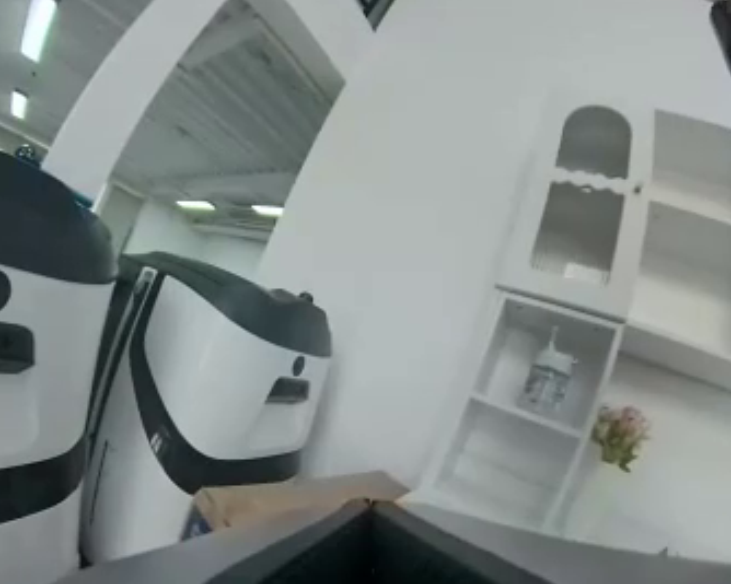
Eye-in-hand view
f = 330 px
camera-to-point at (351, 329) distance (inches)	47.0
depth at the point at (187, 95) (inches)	103.7
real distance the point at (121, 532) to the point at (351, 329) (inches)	36.5
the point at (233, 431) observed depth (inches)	25.8
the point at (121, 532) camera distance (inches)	20.8
